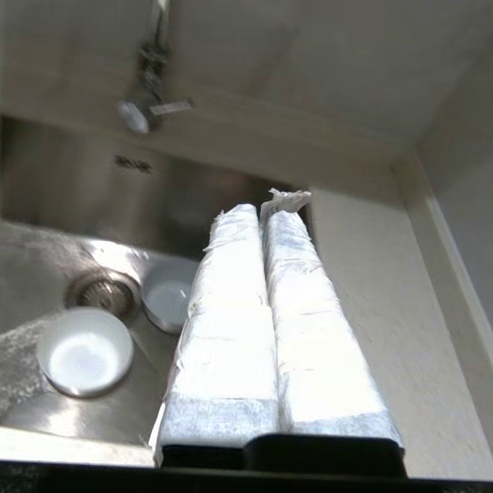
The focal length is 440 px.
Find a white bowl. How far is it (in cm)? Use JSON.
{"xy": [84, 343], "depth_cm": 63.2}
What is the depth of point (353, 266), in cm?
54.5
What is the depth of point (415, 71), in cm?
61.1
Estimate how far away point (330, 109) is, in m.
0.66
